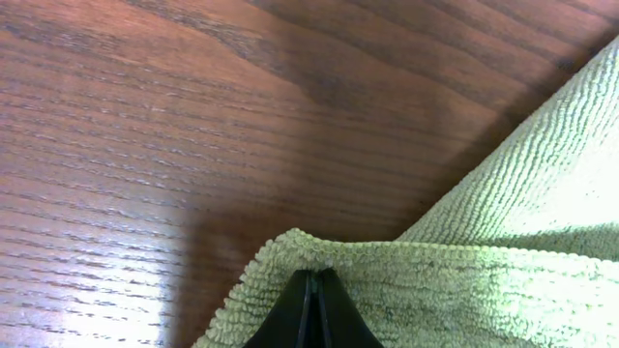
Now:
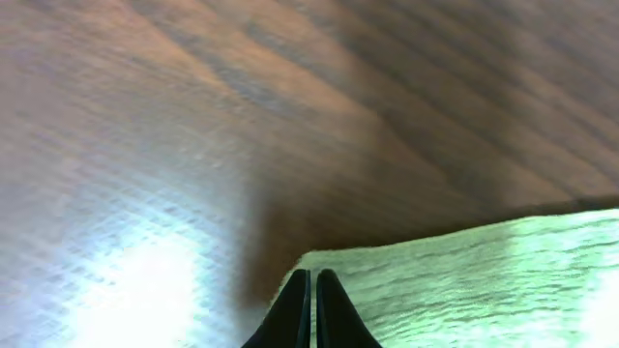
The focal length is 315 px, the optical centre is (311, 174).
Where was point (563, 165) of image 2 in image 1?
[435, 56]
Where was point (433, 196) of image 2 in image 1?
[295, 115]
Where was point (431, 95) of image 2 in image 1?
[267, 0]
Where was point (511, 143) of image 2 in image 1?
[372, 40]
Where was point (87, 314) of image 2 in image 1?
out of view
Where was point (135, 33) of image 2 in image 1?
out of view
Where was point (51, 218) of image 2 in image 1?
out of view
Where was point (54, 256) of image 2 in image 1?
out of view
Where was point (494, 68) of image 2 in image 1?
out of view
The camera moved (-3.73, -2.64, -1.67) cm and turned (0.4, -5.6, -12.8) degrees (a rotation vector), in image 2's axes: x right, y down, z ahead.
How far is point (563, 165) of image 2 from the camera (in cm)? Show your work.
Match in image 1: (435, 56)
Lens distortion: small
Without the rotation = (435, 56) rotated by (-0.4, 5.6, 12.8) degrees = (496, 88)
Parallax in y = 88 - 165 = -77 px
Pixels from centre = 88 - 174 = -86 px
Depth = (focal length * move down - pixels from centre * move ahead) / parallax = (315 * (-2.64) - (-86) * (-1.67)) / (-77) = (-831.6 - 143.62) / (-77) = -975.22 / (-77) = 12.7 cm
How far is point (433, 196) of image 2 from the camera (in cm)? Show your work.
Match in image 1: (295, 115)
Lens distortion: small
Without the rotation = (295, 115) rotated by (-0.4, 5.6, 12.8) degrees = (339, 119)
Parallax in x = 339 - 433 = -94 px
Pixels from centre = 339 - 311 = 28 px
Depth = (focal length * move right - pixels from centre * move ahead) / parallax = (315 * (-3.73) - 28 * (-1.67)) / (-94) = (-1174.95 - (-46.76)) / (-94) = -1128.19 / (-94) = 12.0 cm
